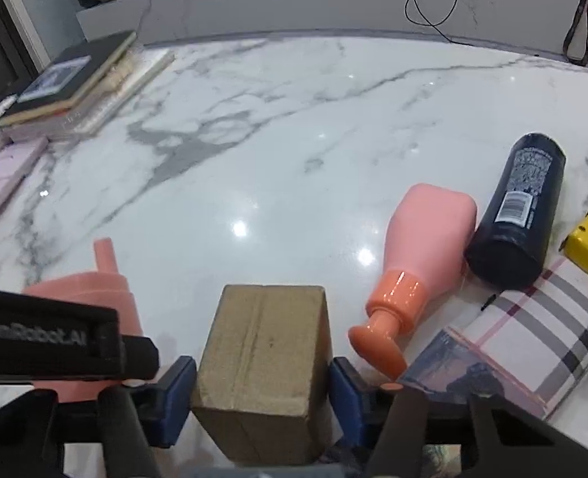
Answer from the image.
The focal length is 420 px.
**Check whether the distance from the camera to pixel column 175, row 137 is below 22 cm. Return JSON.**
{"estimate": false}

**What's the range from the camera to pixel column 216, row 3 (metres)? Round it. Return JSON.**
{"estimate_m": 1.72}

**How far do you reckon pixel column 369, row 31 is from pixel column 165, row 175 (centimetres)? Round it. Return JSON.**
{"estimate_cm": 151}

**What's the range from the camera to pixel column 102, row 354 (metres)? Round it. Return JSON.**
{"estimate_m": 0.10}

